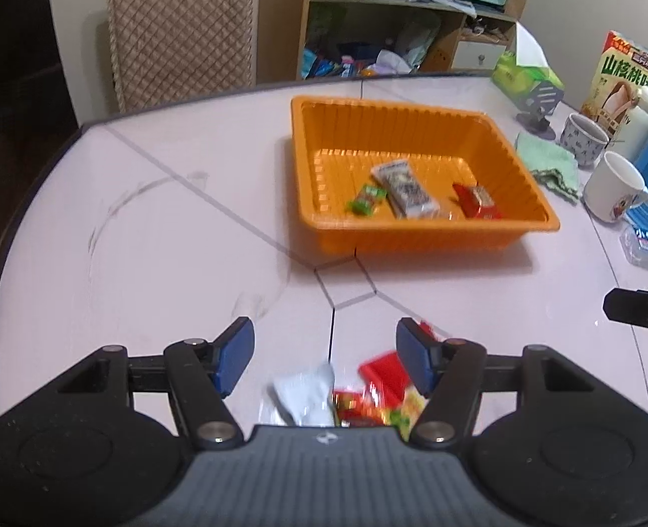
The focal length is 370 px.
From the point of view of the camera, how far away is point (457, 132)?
0.465 metres

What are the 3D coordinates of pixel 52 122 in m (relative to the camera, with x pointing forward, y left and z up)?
(1.616, 1.574, 0.771)

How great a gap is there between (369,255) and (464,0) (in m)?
1.235

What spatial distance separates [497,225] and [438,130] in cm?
19.6

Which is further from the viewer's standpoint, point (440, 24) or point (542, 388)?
point (440, 24)

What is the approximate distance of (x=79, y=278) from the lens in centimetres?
31.6

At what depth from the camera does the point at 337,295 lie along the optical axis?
34.5 cm

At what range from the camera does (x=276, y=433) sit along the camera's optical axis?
0.063 metres

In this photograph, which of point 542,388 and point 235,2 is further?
point 235,2

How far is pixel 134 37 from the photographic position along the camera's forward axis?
32.36 inches

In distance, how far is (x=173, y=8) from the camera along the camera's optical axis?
32.05 inches

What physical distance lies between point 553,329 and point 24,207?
637 mm

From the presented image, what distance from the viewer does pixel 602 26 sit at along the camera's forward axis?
782mm

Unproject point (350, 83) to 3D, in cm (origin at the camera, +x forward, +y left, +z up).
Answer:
(59.7, -4.6, 31.1)

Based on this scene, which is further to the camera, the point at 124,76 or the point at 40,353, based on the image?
the point at 124,76

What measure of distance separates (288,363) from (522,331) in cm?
23.5

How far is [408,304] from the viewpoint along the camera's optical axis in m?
0.348

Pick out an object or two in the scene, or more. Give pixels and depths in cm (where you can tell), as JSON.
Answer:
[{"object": "white packet", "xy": [303, 392], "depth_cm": 28.3}, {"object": "pale bar", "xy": [404, 190], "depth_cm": 40.2}, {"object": "orange tray", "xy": [416, 237]}, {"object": "table", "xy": [161, 237], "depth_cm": 35.8}, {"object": "red packet", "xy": [476, 201], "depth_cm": 39.9}, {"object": "cluttered shelf", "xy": [386, 31], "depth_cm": 133.7}]
